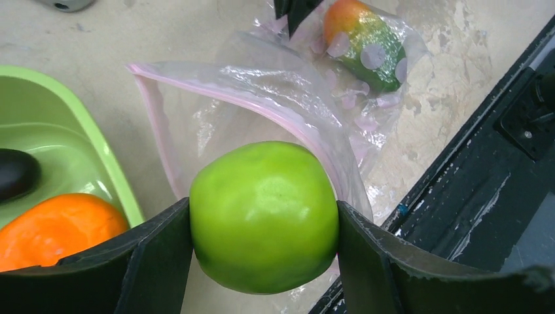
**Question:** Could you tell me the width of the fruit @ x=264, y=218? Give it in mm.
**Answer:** Approximately 63 mm.

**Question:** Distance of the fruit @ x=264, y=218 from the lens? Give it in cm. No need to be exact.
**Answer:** Approximately 11 cm.

